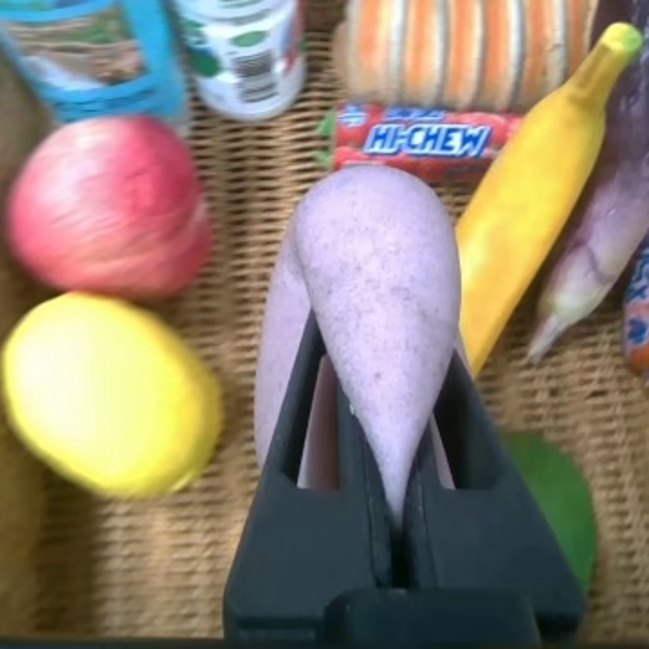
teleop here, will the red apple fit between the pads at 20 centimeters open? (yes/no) yes
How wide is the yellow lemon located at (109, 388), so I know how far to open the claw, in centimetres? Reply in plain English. The yellow lemon located at (109, 388) has a width of 7.8 centimeters.
